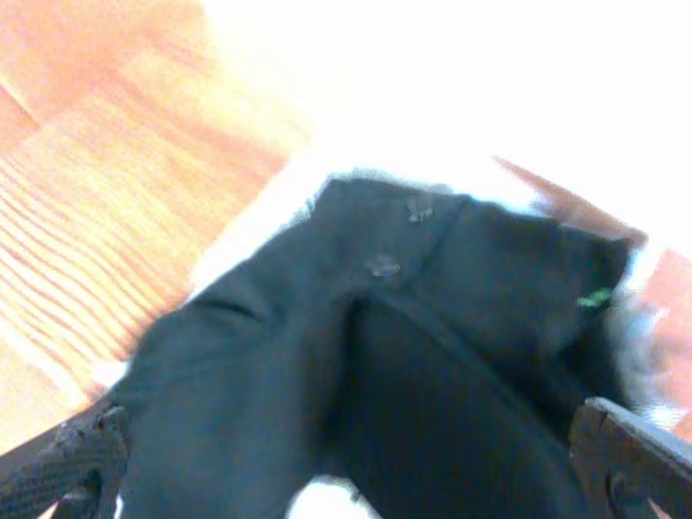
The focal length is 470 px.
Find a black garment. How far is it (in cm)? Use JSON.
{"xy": [389, 357], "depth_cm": 16.5}
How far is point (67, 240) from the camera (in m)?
0.374
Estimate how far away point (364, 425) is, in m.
0.159
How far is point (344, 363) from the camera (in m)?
0.170
